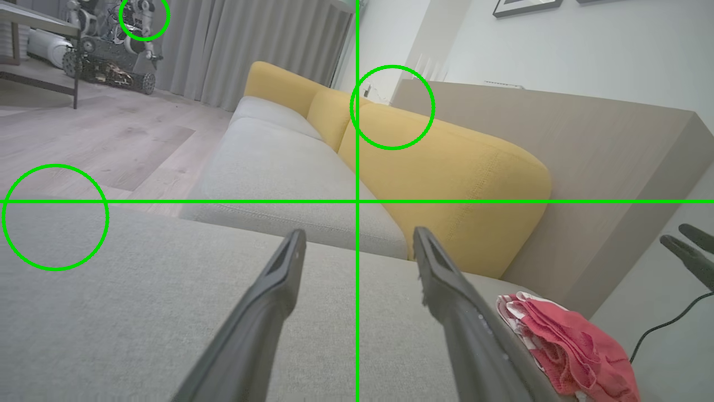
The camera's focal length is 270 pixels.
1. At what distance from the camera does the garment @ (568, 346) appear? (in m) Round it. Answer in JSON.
{"result_m": 0.34}
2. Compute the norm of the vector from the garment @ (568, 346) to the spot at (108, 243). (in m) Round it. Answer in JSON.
{"result_m": 0.57}
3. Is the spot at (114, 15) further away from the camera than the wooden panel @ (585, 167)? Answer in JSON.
{"result": true}
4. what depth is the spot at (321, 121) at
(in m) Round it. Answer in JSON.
{"result_m": 2.11}
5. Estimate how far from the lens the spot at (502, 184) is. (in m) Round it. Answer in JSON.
{"result_m": 0.68}
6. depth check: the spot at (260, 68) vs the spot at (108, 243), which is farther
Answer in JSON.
{"result": "spot at (260, 68)"}
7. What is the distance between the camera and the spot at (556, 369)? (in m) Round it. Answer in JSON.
{"result_m": 0.35}
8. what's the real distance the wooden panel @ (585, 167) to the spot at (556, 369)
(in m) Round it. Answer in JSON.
{"result_m": 0.63}
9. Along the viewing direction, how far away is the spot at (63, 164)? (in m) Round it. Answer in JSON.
{"result_m": 1.03}
